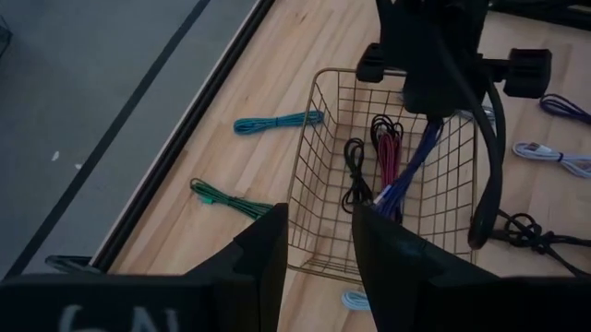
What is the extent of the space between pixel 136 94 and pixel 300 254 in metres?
1.643

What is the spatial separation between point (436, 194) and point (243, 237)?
462mm

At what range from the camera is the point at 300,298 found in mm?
451

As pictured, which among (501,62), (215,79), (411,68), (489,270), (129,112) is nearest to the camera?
(411,68)

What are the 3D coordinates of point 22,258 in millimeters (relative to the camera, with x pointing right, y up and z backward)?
(-1365, -447, -1470)

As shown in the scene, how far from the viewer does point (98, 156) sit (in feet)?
5.260

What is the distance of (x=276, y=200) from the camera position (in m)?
0.507

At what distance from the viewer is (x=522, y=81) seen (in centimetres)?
27.1

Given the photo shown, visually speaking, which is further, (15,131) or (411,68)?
(15,131)

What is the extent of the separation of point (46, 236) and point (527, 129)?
196.7 centimetres

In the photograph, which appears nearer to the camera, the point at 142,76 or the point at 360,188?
the point at 360,188

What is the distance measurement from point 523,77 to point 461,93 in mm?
88

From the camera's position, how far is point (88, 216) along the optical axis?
1.492 metres

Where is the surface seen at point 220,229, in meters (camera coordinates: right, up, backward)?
(-0.130, -0.102, -0.504)

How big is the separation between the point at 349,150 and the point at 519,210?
0.273 metres

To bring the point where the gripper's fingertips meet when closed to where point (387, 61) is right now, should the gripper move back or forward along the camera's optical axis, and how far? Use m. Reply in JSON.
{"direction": "forward", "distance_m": 0.122}

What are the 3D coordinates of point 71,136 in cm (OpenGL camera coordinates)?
(-128.1, 18.6, -167.7)

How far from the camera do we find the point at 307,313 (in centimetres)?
44.3

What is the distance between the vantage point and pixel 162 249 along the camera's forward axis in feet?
1.663

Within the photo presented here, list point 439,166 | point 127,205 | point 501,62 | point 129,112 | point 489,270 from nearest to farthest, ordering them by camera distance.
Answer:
point 501,62 → point 489,270 → point 439,166 → point 127,205 → point 129,112

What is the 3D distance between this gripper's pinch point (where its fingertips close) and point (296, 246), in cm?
38.4

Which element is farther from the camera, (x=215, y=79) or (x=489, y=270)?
(x=215, y=79)

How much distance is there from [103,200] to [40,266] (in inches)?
16.48

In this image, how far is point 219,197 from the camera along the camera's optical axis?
51.3 centimetres

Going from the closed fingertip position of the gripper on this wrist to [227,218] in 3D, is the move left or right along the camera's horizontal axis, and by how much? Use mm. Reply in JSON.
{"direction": "left", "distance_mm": 129}

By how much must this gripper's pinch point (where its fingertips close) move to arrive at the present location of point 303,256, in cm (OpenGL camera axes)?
(-0.1, -12.0, -36.2)

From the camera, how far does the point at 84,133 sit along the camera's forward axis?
167.0 centimetres
